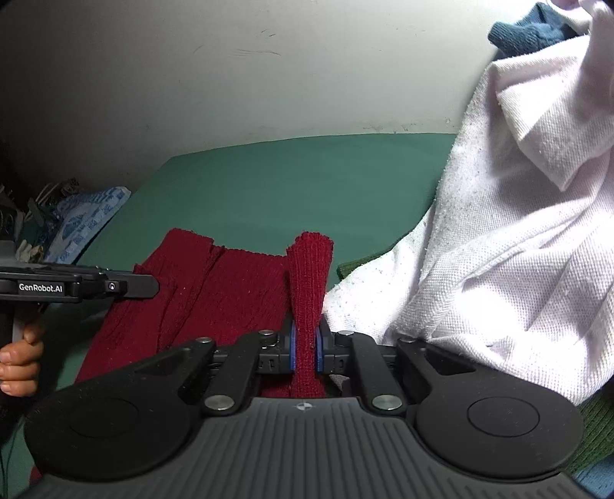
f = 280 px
Query: distance from camera to the blue patterned bag at 84,214, in m?
Result: 0.508
Query: Is the spot at pixel 76,183 or the spot at pixel 230,213 the nearer one?
Result: spot at pixel 230,213
Query: Which is further off, the spot at pixel 423,297 or the spot at pixel 433,420?
Result: spot at pixel 423,297
Query: In this picture, how far from the camera is the spot at pixel 400,160, in m?
Result: 0.271
Query: Report the point-to-point distance between the spot at pixel 335,121 and the blue patterned bag at 84,214. Answer in m.
Result: 0.578
Query: In this image, which is closer: the spot at pixel 148,273 or the spot at pixel 335,121?
Result: spot at pixel 148,273
